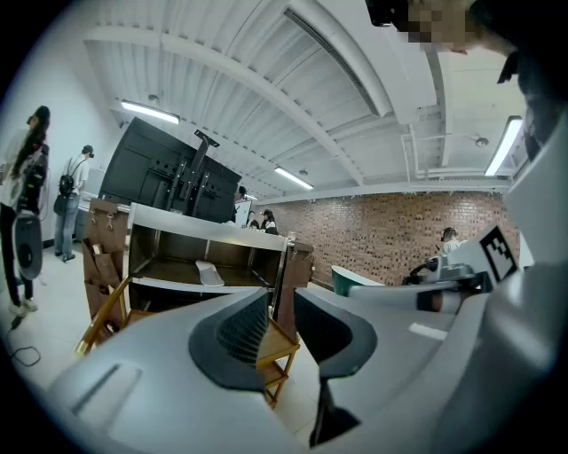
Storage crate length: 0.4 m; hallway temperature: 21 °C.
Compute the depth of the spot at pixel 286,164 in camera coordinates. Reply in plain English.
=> Looks like 291 centimeters.
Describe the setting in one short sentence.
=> It is a large indoor room with a white beamed ceiling, strip lights, a pale floor and a brick wall at the back.
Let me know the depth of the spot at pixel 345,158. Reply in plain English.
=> About 220 centimeters.
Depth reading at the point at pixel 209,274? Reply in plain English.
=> Roughly 60 centimeters from the viewpoint.
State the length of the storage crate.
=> 0.4 m
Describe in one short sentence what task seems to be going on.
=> A gripper is held in front of an open cabinet with a pale object on its shelf, perhaps to reach for it, but the exact task isn't clear.
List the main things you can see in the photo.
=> There is a gripper with dark jaws, an open cabinet, a large black screen seen from behind, a brick wall, ceiling lights and several people.
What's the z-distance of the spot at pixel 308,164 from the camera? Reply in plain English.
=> Estimated at 276 centimeters.
